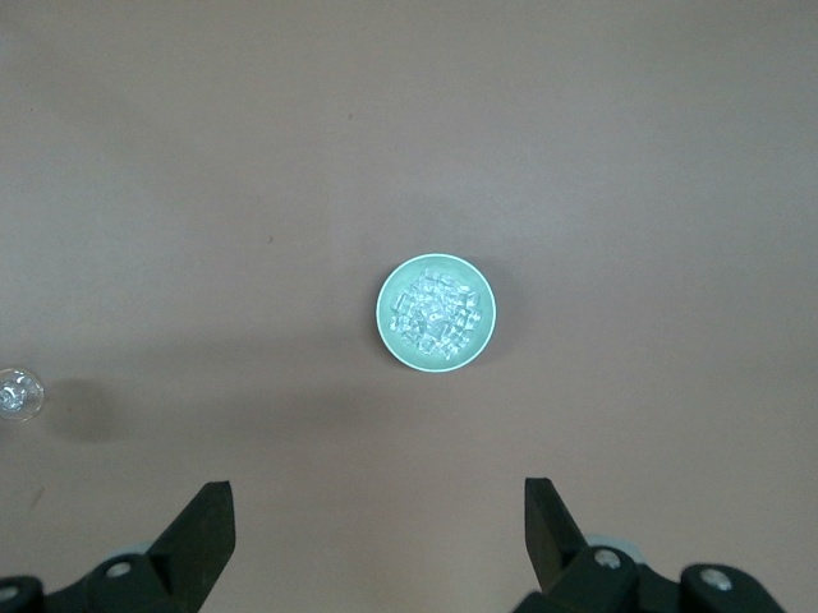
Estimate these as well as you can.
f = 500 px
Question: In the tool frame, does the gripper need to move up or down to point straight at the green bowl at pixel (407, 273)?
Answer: up

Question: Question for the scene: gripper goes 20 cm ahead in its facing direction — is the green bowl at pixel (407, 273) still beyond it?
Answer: yes

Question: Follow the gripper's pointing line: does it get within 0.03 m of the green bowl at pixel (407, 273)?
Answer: no

